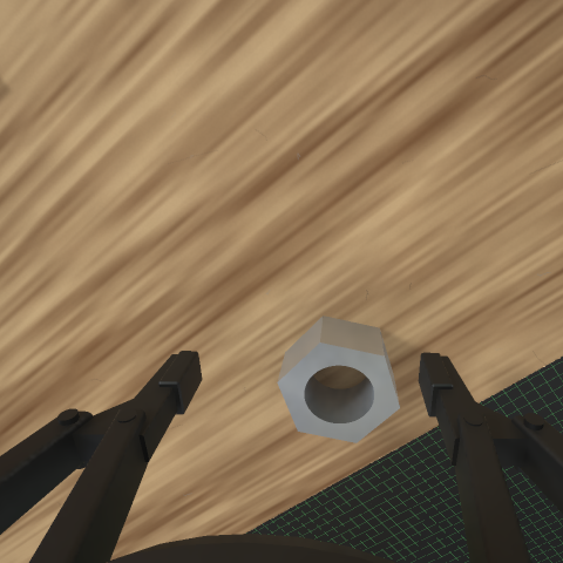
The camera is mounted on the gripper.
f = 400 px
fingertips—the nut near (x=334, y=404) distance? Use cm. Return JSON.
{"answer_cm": 2.9}

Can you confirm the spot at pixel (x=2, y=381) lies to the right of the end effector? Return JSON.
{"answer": false}

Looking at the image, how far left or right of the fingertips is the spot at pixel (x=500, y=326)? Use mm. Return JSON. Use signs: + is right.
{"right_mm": 71}

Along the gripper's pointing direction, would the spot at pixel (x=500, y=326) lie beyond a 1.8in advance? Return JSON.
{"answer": false}

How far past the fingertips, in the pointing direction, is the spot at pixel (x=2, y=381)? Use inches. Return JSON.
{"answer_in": 0.9}

